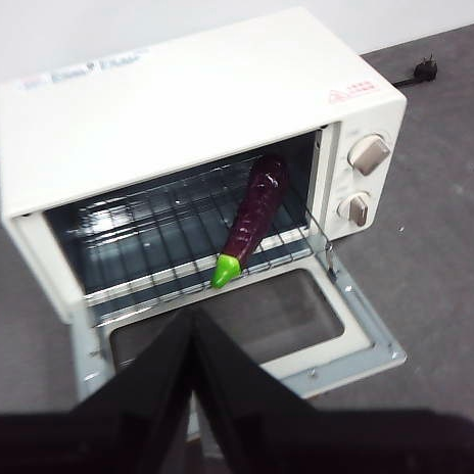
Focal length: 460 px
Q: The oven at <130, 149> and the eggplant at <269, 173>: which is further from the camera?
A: The eggplant, I'd say.
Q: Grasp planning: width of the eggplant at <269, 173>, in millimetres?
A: It measures about 35mm.
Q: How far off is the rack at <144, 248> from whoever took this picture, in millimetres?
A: Approximately 558mm.
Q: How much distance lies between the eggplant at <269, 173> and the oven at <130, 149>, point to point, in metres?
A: That's roughly 0.158m.
